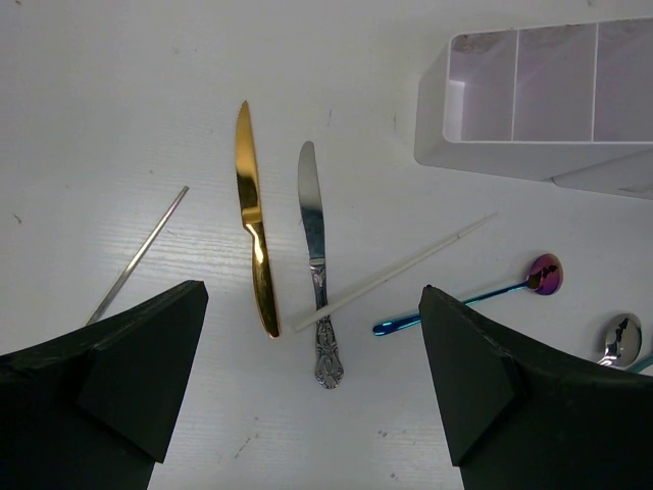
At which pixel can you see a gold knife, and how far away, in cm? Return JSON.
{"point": [252, 230], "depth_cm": 36.3}
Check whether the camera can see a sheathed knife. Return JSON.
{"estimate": false}
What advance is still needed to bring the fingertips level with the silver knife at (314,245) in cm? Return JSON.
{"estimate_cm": 15.7}
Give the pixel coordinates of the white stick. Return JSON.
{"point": [353, 295]}
